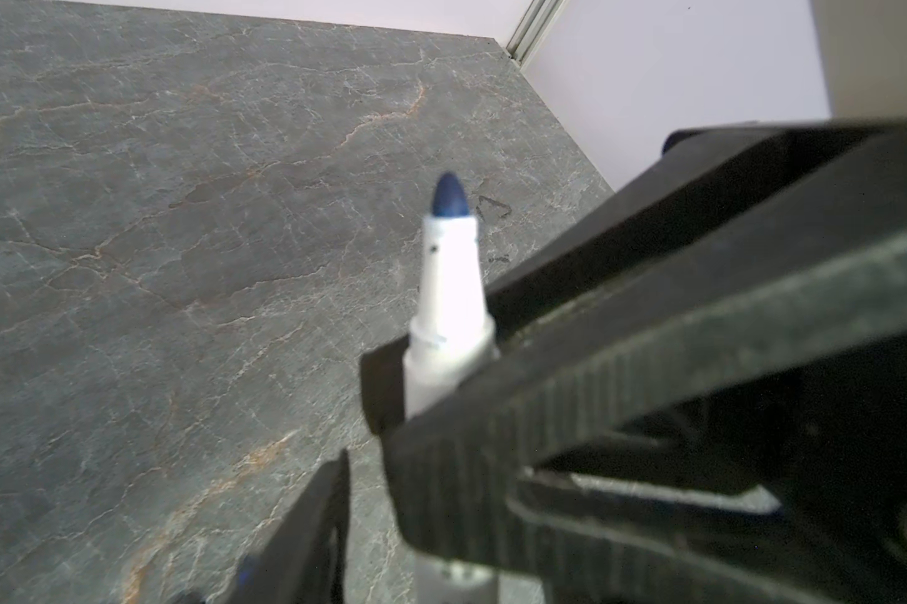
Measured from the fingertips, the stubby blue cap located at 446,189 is 0.065 m away.
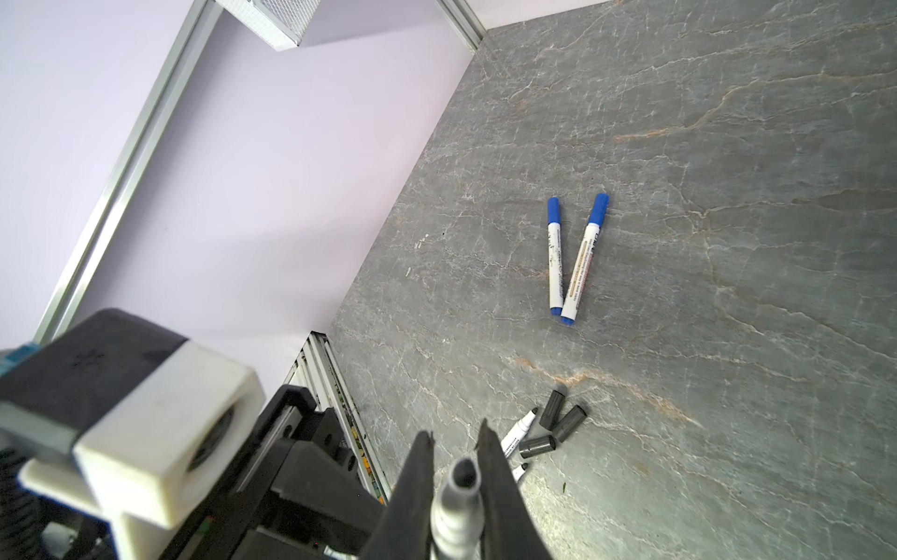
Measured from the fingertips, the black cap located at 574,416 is 0.239 m away.
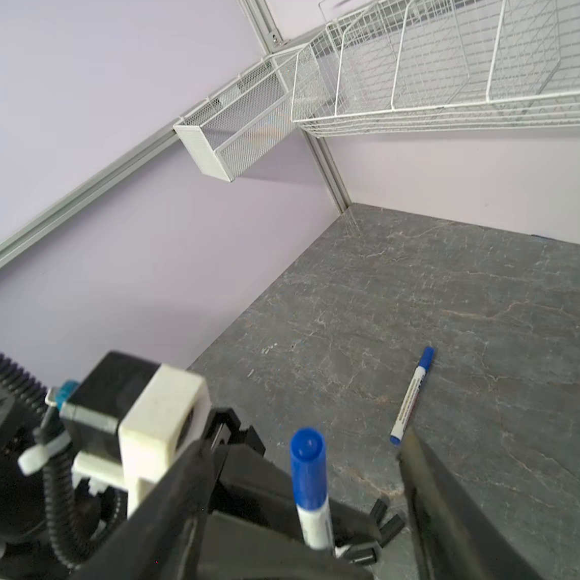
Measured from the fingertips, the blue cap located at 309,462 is 0.032 m away.
